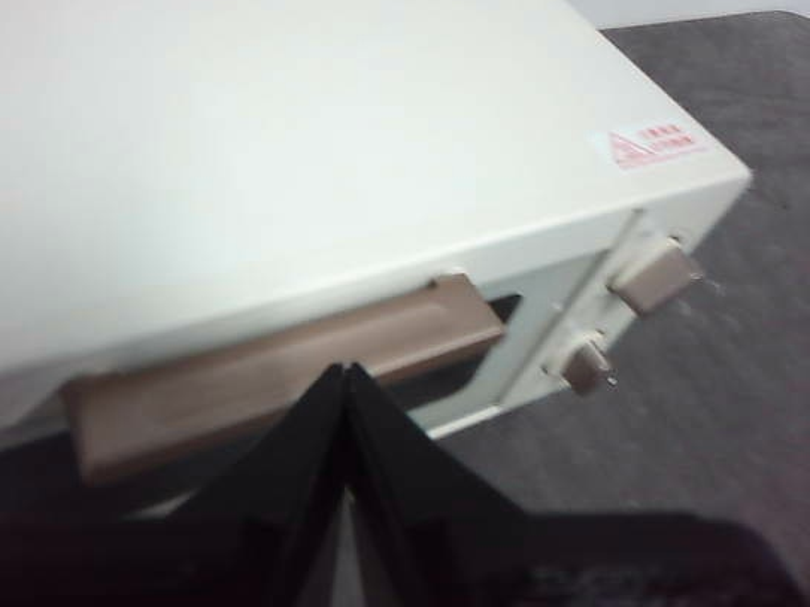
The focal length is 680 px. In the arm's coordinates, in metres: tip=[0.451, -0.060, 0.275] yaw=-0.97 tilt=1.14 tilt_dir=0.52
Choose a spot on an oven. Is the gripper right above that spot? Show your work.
Oven: pixel (227, 115)
Spot straight below the gripper: (318, 519)
Offset right in the picture ~ -0.037 m
Offset up in the picture ~ 0.142 m
Picture right, in the arm's axes = (cos(yaw), sin(yaw)) = (cos(-0.97), sin(-0.97)) = (0.565, -0.825)
Picture up, in the arm's axes = (-sin(yaw), cos(yaw)) = (0.825, 0.565)
Move = offset right * picture right + offset up * picture up = -0.037 * (0.565, -0.825) + 0.142 * (0.825, 0.565) = (0.096, 0.111) m
Goal = tip + move = (0.451, -0.060) + (0.096, 0.111) = (0.547, 0.051) m
Distance to move = sqrt(0.096**2 + 0.111**2) = 0.147 m
Lined up (within 0.02 m)? 0.147 >= 0.02, so no
